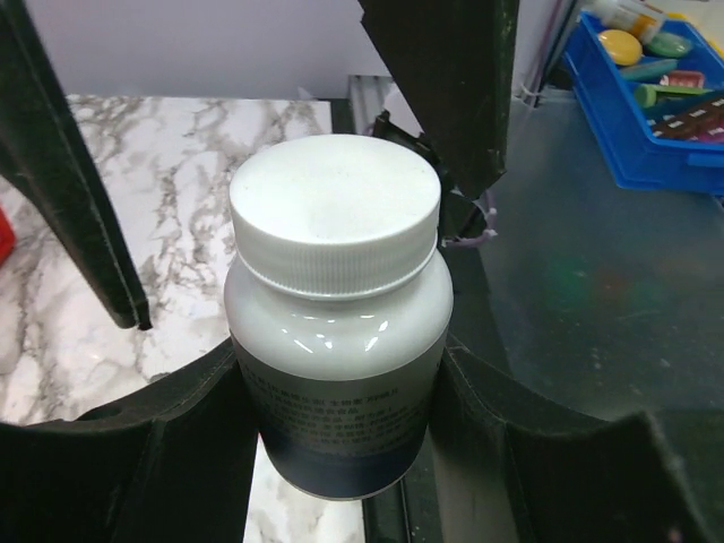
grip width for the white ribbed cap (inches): 1.4
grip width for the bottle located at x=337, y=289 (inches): 1.8
